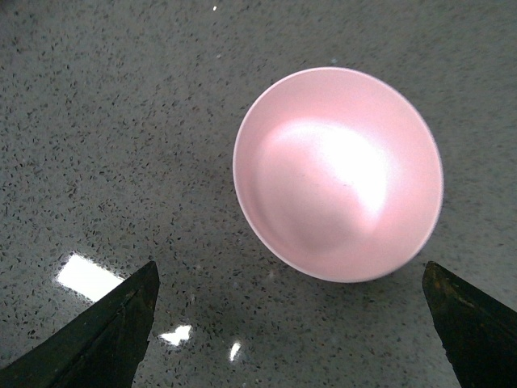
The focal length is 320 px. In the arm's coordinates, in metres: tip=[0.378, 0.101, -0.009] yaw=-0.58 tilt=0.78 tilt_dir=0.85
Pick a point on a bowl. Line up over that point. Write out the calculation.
Bowl: pixel (338, 175)
Where the gripper would land: (247, 274)
Error right in the image ≈ 0.061 m
Error up in the image ≈ 0.066 m
Image right, in the arm's axes = (cos(yaw), sin(yaw)) = (cos(-0.58), sin(-0.58)) = (0.836, -0.548)
Image up, in the arm's axes = (-sin(yaw), cos(yaw)) = (0.548, 0.836)
Move = error right * image right + error up * image up = 0.061 * (0.836, -0.548) + 0.066 * (0.548, 0.836) = (0.087, 0.022) m
Target = tip + move = (0.378, 0.101) + (0.087, 0.022) = (0.465, 0.123) m
Distance to move = sqrt(0.087^2 + 0.022^2) = 0.090 m
Lined up to begin with (within 0.02 m)? 0.090 >= 0.02, so no
